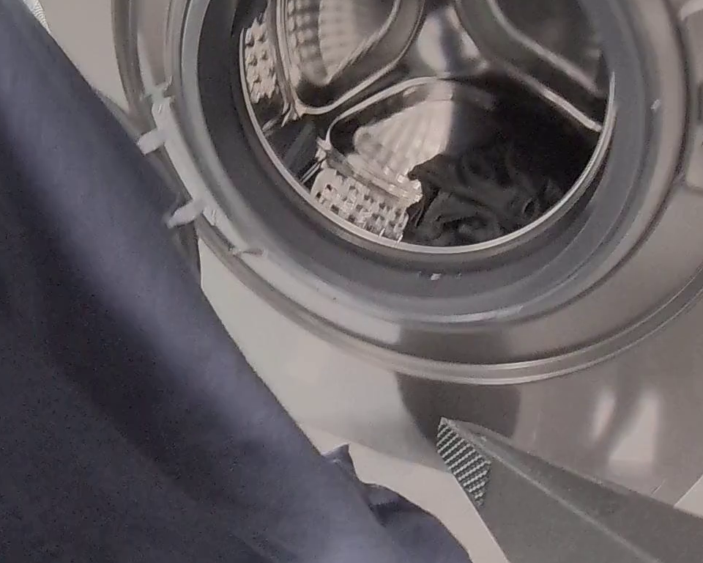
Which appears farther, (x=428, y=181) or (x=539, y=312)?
(x=428, y=181)

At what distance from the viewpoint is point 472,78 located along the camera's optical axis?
17.08 inches

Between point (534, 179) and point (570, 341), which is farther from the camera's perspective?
point (534, 179)

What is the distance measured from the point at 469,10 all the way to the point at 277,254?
0.348 metres

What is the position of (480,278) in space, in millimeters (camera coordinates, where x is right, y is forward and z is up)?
(100, 299, 1)

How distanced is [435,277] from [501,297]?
6.2cm

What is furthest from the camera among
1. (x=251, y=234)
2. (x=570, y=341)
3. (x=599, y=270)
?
(x=251, y=234)

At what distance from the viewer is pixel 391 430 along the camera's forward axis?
47.3 cm

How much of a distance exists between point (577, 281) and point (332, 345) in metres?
0.241

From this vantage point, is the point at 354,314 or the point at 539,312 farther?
the point at 354,314

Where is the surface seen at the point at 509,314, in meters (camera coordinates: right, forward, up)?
(0.117, 0.282, -0.026)

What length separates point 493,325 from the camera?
296 millimetres

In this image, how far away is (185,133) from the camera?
292 mm

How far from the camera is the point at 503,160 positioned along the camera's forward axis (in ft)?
1.247

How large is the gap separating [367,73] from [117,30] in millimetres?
336

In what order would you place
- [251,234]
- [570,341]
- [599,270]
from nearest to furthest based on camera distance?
[599,270]
[570,341]
[251,234]

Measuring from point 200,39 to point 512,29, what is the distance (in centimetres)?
35.2

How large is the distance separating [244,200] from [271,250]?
0.055m

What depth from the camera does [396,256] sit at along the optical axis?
361mm

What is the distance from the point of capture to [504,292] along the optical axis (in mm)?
276

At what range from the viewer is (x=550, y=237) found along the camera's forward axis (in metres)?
0.279

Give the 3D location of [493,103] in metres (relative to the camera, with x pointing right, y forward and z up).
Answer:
(0.186, 0.447, 0.214)

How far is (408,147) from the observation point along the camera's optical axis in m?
0.540
